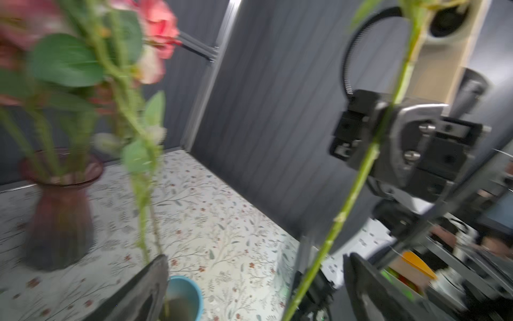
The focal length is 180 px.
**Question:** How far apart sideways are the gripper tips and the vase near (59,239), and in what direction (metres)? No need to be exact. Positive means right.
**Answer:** -0.36

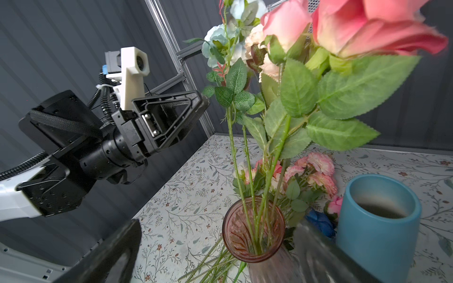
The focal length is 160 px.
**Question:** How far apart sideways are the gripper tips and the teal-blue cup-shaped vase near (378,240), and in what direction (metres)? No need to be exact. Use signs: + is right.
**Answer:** 0.21

